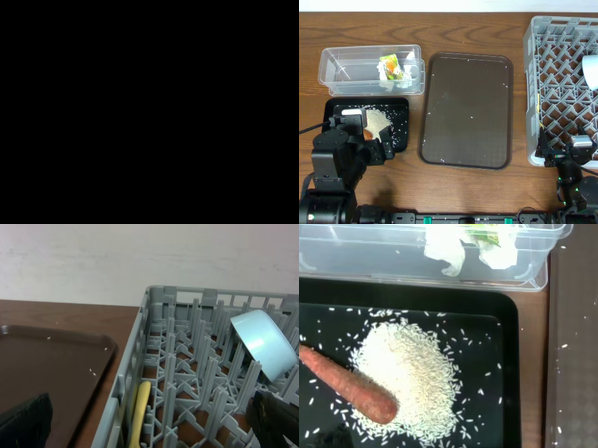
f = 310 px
(1) Checking: how far is point 429,292 from my camera right now?
Solution: I'd estimate 0.353 metres.
(2) What distance separates point 389,314 from point 301,356?
Solution: They're about 0.099 metres apart.
(3) Depth estimate for point 423,249, please.
Solution: I'd estimate 0.330 metres.
